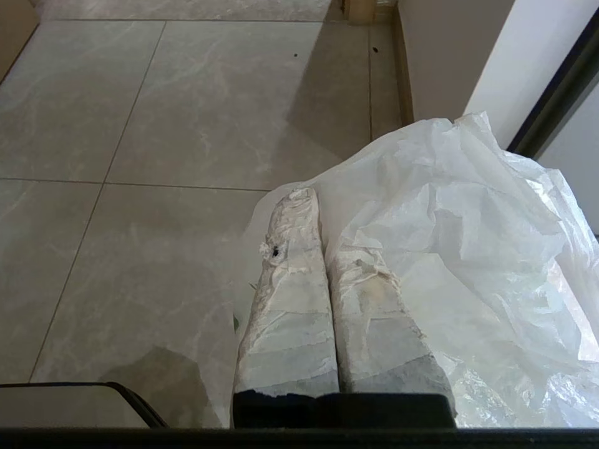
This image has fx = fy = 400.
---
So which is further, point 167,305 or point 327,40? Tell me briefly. The more distant is point 327,40.
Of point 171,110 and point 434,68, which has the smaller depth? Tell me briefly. Closer: point 434,68
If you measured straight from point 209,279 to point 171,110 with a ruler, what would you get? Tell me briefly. Around 48.9 cm.
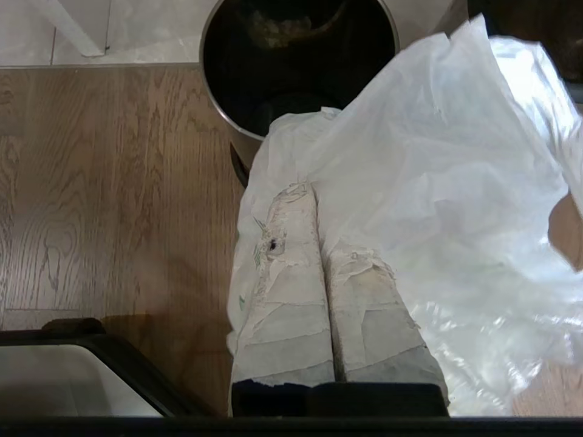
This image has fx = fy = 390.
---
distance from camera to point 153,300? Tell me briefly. I'd estimate 64.8 cm.
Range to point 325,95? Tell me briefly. That's 59.7 cm.
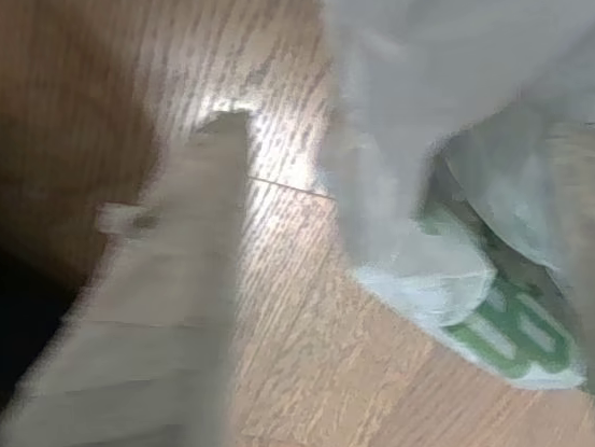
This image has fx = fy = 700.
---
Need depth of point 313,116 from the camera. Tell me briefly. Somewhere near 47.6 cm.
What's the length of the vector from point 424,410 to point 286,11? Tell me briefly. roughly 43.4 cm
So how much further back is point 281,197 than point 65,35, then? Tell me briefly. About 8.2 cm further away.
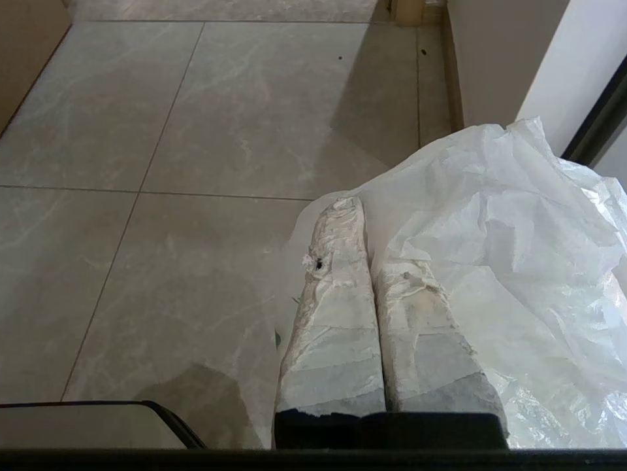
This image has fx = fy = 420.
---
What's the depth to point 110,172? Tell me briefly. Looks like 97.3 cm.
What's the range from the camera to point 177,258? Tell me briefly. Somewhere near 84.7 cm.
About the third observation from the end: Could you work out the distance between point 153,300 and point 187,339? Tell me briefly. Roughly 8.6 cm.
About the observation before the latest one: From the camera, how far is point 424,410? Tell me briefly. Somewhere near 69.4 cm.
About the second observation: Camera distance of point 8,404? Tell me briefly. Maybe 38.4 cm.
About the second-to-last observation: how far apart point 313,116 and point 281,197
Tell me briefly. They're about 7.5 cm apart.
